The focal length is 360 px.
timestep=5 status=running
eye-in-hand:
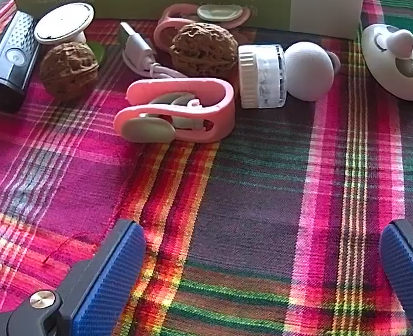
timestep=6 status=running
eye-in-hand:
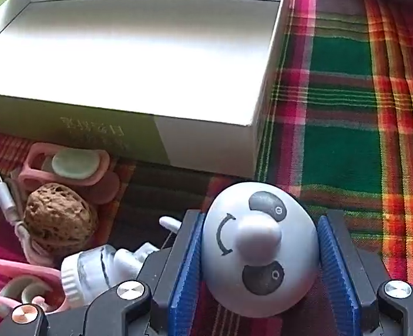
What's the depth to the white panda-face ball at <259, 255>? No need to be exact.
10 cm

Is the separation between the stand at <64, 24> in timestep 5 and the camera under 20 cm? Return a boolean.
True

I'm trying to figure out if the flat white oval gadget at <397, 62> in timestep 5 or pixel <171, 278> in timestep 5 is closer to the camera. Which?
Pixel <171, 278> in timestep 5

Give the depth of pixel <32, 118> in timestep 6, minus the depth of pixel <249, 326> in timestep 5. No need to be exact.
6 cm

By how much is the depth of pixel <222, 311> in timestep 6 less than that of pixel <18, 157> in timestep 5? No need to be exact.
3 cm

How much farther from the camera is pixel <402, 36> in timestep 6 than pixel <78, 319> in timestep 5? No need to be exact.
12 cm

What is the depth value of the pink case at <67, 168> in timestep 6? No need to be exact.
14 cm

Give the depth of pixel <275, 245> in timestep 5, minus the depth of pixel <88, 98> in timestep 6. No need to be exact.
-8 cm

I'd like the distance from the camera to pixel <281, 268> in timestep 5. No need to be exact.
11 cm

